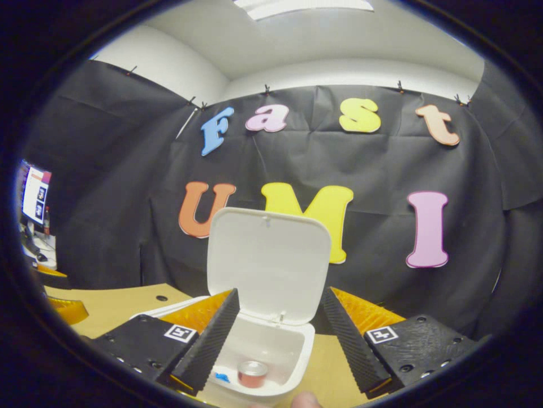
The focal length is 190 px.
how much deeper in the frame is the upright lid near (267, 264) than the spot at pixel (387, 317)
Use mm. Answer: 178 millimeters.
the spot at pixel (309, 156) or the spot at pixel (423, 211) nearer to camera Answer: The spot at pixel (423, 211).
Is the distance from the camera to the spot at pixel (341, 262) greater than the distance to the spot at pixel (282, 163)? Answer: No.
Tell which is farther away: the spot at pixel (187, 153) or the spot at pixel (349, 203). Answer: The spot at pixel (187, 153).
